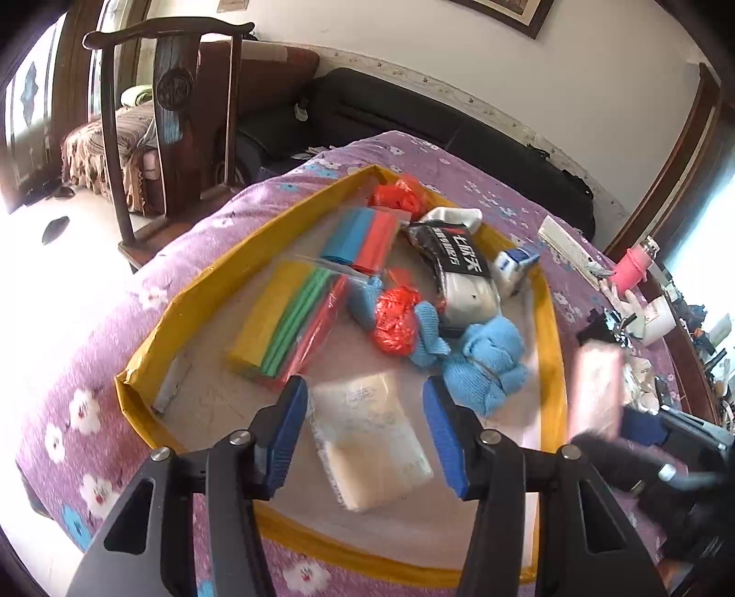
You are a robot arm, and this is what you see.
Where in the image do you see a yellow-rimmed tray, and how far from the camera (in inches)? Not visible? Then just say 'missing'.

column 193, row 294, 4.8 inches

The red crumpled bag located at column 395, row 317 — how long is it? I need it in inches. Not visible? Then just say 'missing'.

1.8

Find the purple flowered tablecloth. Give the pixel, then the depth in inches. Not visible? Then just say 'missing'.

column 138, row 294, 5.4 inches

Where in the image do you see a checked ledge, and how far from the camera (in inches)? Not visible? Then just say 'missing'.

missing

